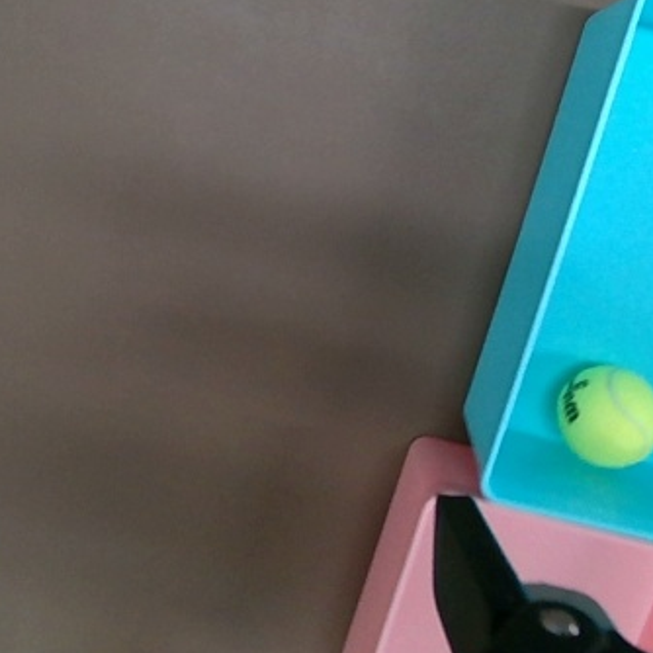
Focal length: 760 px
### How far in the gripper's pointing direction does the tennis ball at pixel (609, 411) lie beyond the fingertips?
About 0.325 m along the axis.

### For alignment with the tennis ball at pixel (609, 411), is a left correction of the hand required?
No.

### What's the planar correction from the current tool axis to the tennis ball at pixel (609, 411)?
It's 0.240 m to the right and 0.094 m down.

